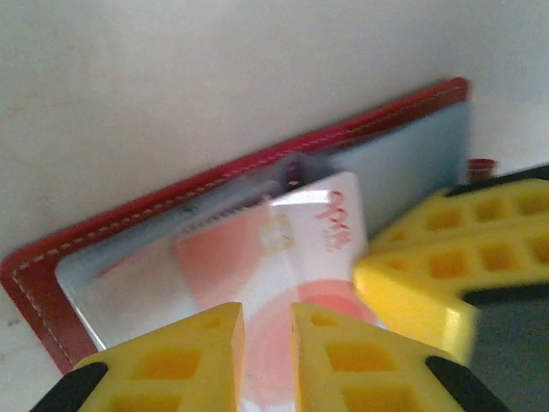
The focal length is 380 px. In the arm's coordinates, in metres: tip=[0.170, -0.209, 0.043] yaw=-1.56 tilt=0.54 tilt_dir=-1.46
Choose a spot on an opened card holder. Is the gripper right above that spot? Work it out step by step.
Opened card holder: pixel (34, 282)
Spot straight below the gripper: (235, 284)
Offset right in the picture ≈ -0.048 m
Offset up in the picture ≈ 0.011 m
Picture right, in the arm's axes = (cos(yaw), sin(yaw)) = (cos(-1.56), sin(-1.56)) = (0.011, -1.000)
Picture up, in the arm's axes = (-sin(yaw), cos(yaw)) = (1.000, 0.011)
Move = offset right × picture right + offset up × picture up = -0.048 × (0.011, -1.000) + 0.011 × (1.000, 0.011) = (0.010, 0.048) m
Goal = tip + move = (0.170, -0.209) + (0.010, 0.048) = (0.180, -0.161) m
Distance to move = √(0.010² + 0.048²) = 0.049 m
Lined up (within 0.02 m)? 0.049 ≥ 0.02, so no
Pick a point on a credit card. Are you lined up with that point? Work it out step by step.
Credit card: pixel (322, 229)
Spot straight below the gripper: (235, 284)
Offset right in the picture ≈ 0.028 m
Offset up in the picture ≈ 0.011 m
Picture right, in the arm's axes = (cos(yaw), sin(yaw)) = (cos(-1.56), sin(-1.56)) = (0.011, -1.000)
Picture up, in the arm's axes = (-sin(yaw), cos(yaw)) = (1.000, 0.011)
Move = offset right × picture right + offset up × picture up = 0.028 × (0.011, -1.000) + 0.011 × (1.000, 0.011) = (0.011, -0.028) m
Goal = tip + move = (0.170, -0.209) + (0.011, -0.028) = (0.181, -0.237) m
Distance to move = √(0.011² + (-0.028)²) = 0.030 m
Lined up (within 0.02 m)? 0.030 ≥ 0.02, so no
